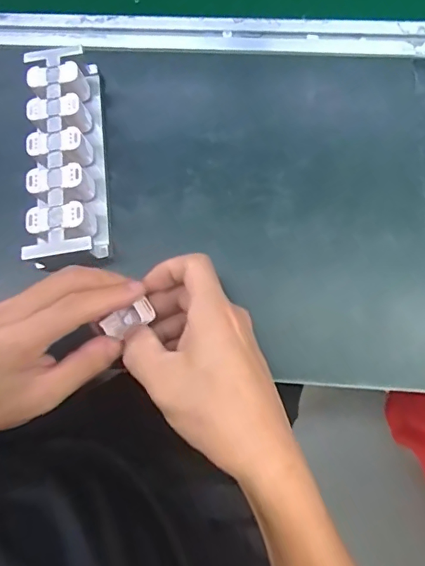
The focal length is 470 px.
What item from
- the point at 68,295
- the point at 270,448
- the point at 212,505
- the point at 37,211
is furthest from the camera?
the point at 212,505

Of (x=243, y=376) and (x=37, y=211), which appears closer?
(x=243, y=376)

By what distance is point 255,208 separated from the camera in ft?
1.305

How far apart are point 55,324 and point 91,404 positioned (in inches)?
6.73

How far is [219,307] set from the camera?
0.300 meters

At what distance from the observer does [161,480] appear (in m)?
0.432

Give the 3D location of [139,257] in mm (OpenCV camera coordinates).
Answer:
(-59, -25, 393)

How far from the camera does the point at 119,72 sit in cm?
43.3

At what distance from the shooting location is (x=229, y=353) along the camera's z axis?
29.0 centimetres

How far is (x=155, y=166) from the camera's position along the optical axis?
413mm

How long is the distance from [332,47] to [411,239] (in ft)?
0.663

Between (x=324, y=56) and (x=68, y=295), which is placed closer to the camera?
(x=68, y=295)

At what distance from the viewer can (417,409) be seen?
39.43 inches

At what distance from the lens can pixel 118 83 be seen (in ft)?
1.426

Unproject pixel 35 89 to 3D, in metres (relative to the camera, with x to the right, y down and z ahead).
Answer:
(-0.153, -0.169, 0.385)

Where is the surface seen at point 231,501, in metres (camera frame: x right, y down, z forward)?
(0.018, 0.180, 0.455)

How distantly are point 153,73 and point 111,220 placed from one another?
0.514ft

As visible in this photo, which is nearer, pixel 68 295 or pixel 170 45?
pixel 68 295

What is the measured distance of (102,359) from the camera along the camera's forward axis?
32.8 centimetres

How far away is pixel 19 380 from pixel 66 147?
17.8 cm

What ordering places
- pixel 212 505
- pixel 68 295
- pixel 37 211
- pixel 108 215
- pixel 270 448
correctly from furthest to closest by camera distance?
pixel 212 505 → pixel 108 215 → pixel 37 211 → pixel 68 295 → pixel 270 448

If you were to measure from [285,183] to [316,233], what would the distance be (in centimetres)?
5.1

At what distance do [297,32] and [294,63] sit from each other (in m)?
0.036
